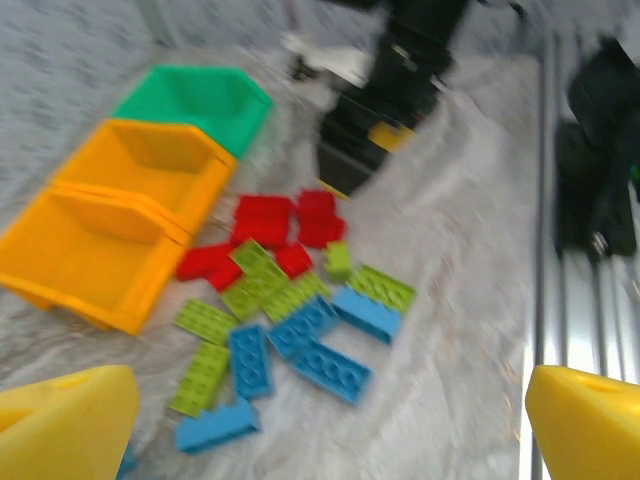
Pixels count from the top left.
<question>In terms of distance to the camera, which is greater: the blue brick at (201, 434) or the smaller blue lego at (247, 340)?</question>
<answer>The smaller blue lego.</answer>
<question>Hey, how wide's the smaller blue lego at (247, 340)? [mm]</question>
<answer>~36 millimeters.</answer>
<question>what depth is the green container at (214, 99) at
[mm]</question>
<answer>~579 millimeters.</answer>
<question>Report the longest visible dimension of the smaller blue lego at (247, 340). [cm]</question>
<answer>~6.6 centimeters.</answer>
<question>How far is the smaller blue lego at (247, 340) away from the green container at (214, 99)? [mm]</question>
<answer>~380 millimeters.</answer>
